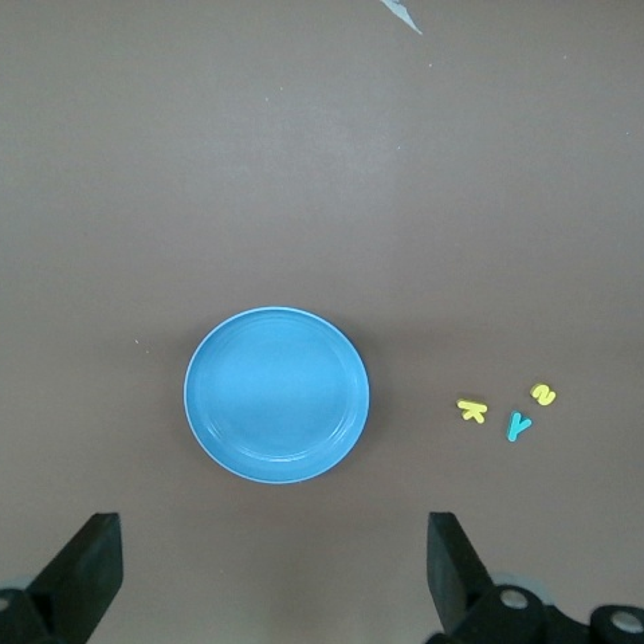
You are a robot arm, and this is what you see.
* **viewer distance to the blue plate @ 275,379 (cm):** 57.5
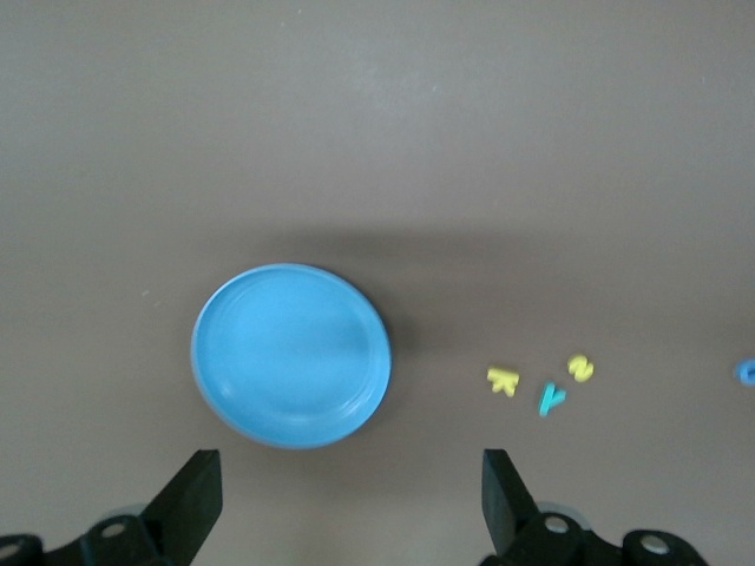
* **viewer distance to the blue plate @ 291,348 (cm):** 47.6
